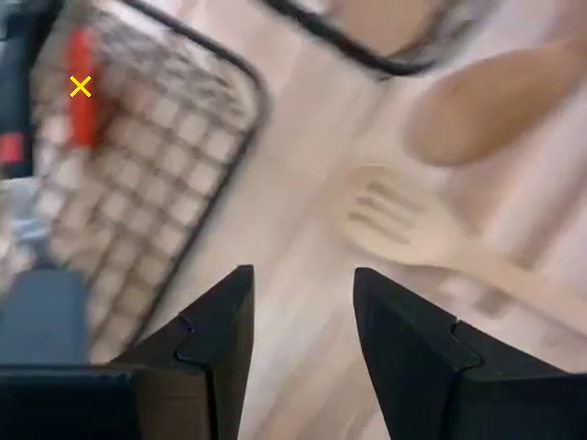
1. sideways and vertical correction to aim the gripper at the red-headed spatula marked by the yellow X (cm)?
14.8 left, 5.2 up
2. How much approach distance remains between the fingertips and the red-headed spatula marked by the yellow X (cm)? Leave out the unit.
20.4
